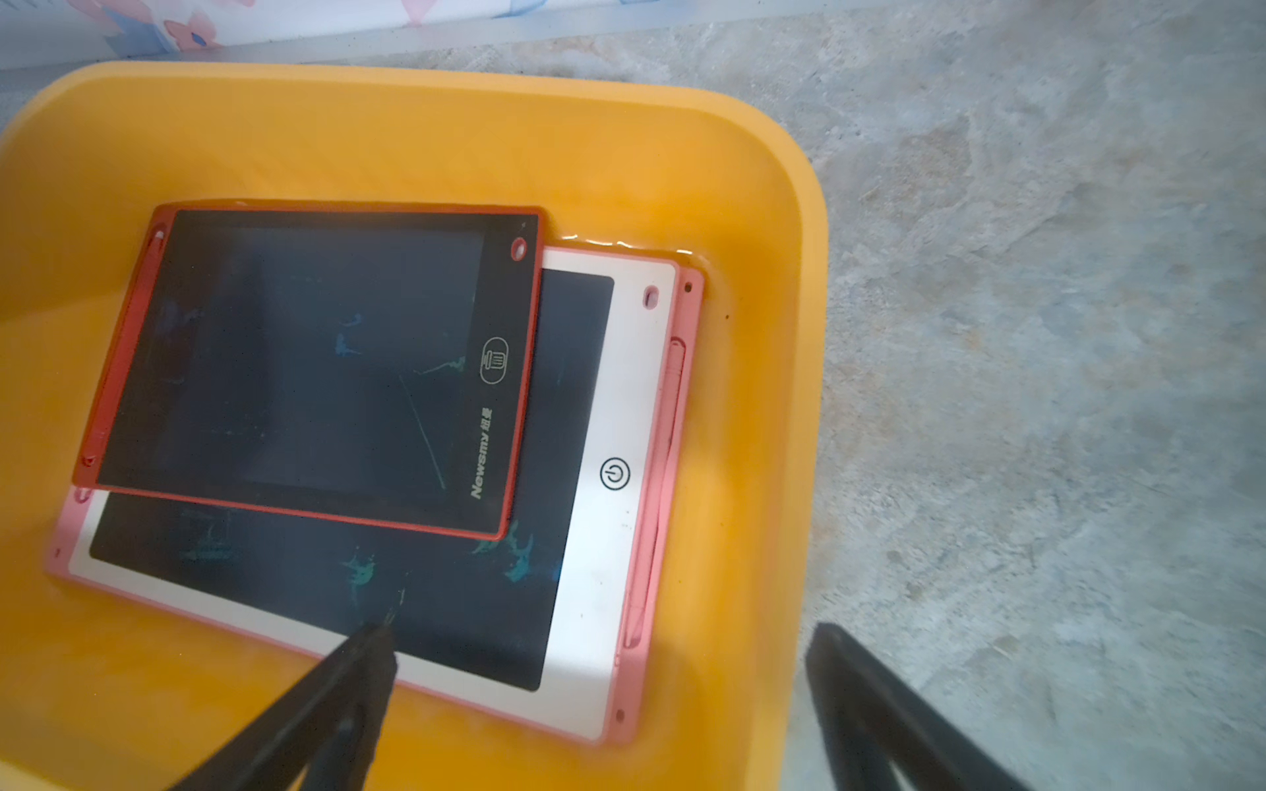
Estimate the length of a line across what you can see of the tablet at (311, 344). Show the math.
True size ≈ 14.0 cm
Edge pixels: (290, 513), (329, 204)
Size in pixels = √((329 − 290)² + (513 − 204)²) = 311 px
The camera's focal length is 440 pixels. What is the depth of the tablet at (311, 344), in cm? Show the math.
Distance = focal length × true size ÷ size in pixels = 440 × 14.0 ÷ 311 = 19.8 cm
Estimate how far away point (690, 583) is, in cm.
18.1
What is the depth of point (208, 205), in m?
0.237
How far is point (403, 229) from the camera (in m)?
0.212
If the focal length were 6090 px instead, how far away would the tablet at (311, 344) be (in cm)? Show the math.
Distance = focal length × true size ÷ size in pixels = 6090 × 14.0 ÷ 311 = 274.1 cm
